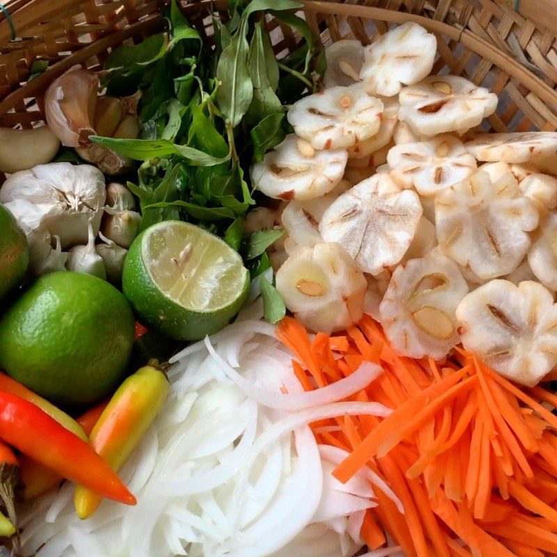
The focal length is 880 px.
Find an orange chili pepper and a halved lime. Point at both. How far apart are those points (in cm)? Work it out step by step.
Orange chili pepper: pixel (124, 425), depth ≈ 28.5 cm
Halved lime: pixel (183, 280), depth ≈ 30.8 cm
Offset in the image plane ≈ 4.9 cm
Depth offset = 30.8 − 28.5 = 2.3 cm
Straight-line distance = √(offset in the image plane² + depth offset²) = √(4.9² + 2.3²) = 5.4 cm
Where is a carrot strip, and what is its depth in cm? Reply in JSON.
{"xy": [386, 428], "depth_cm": 28.2}
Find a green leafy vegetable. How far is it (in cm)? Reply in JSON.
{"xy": [156, 150], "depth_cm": 31.3}
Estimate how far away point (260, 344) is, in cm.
32.2
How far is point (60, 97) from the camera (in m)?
0.327
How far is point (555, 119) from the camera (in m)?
0.314
